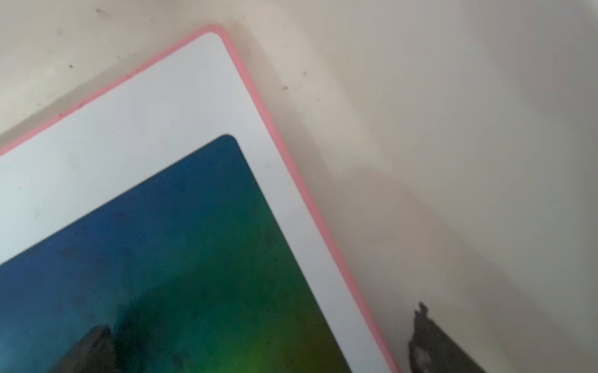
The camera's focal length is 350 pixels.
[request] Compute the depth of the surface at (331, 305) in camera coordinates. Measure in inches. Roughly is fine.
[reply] 4 in
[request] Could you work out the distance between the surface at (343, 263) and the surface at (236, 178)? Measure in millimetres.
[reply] 38 mm
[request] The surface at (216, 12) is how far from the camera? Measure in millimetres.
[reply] 98 mm
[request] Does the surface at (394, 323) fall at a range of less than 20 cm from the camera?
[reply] yes
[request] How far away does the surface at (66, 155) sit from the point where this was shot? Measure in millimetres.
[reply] 92 mm
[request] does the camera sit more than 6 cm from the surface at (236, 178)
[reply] yes
